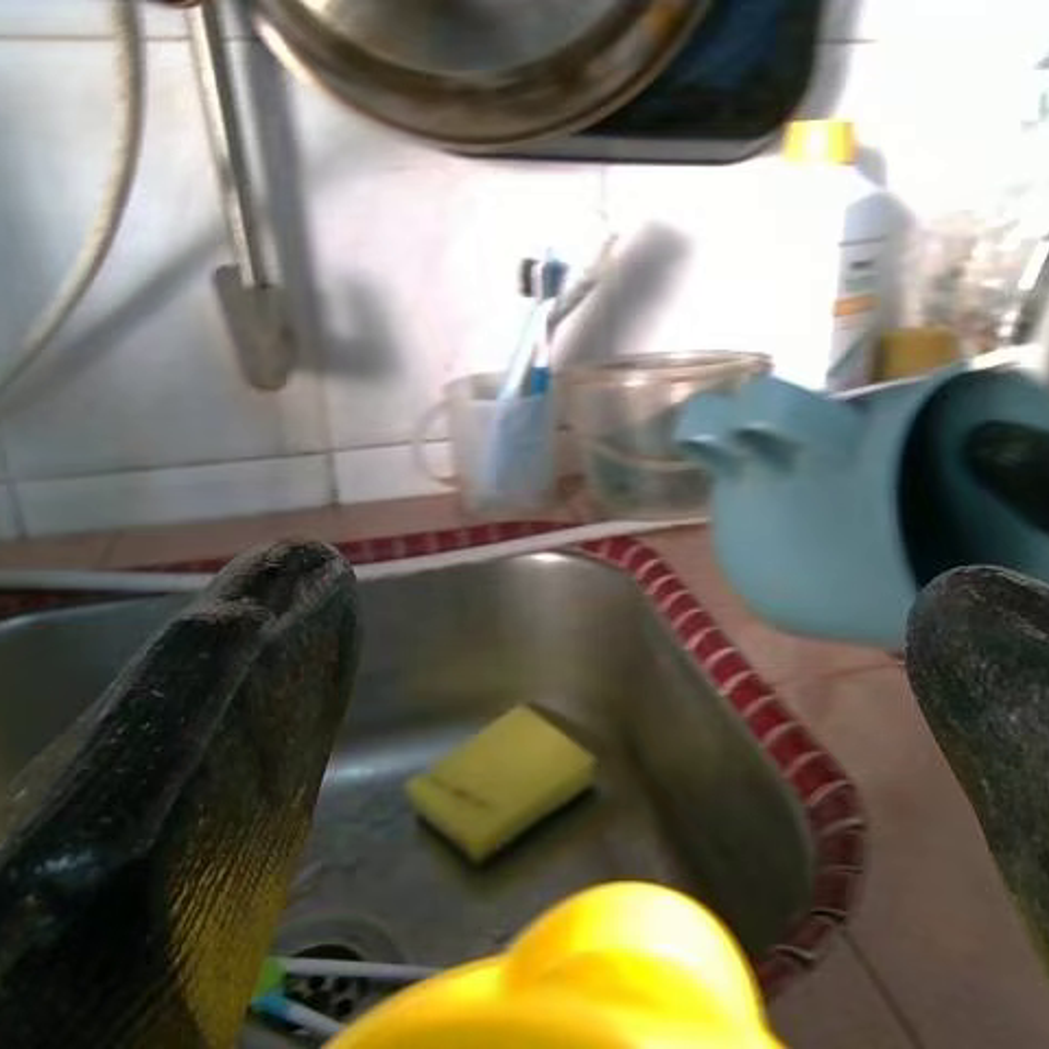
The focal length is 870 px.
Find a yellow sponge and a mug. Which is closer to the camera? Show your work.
Yellow sponge: pixel (519, 770), depth ≈ 53.1 cm
Mug: pixel (851, 501), depth ≈ 23.2 cm
Depths: 23.2 < 53.1
Closer to the camera: mug
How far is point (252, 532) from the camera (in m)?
0.552
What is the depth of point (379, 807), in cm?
53.9
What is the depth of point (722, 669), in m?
0.409
